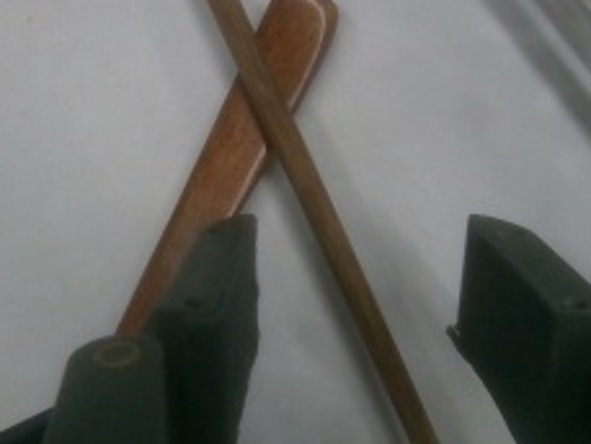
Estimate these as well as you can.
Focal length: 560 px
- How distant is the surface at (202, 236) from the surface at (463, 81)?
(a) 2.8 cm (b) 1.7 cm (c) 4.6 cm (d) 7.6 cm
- d
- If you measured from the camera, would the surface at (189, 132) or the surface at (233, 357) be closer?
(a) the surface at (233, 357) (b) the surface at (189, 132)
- a
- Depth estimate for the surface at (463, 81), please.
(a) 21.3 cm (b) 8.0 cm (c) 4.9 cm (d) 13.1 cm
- d
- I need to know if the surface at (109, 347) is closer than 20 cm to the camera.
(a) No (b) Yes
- b
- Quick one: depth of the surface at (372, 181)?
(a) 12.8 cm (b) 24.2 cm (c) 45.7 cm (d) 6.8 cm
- a
